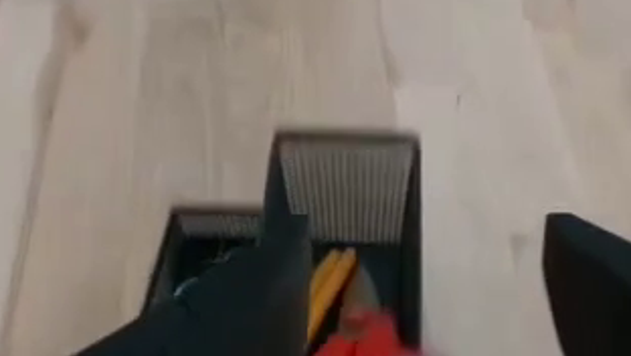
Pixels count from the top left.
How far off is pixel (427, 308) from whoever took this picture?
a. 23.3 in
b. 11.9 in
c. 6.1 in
b.
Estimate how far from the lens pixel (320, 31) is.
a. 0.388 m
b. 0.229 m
a.
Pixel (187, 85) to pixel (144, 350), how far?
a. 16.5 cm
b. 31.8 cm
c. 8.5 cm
b.
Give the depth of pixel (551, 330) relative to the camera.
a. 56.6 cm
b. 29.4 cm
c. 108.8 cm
b.
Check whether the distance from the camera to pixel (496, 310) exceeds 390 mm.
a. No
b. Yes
a.
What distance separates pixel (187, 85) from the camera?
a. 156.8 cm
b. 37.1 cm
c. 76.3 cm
b.
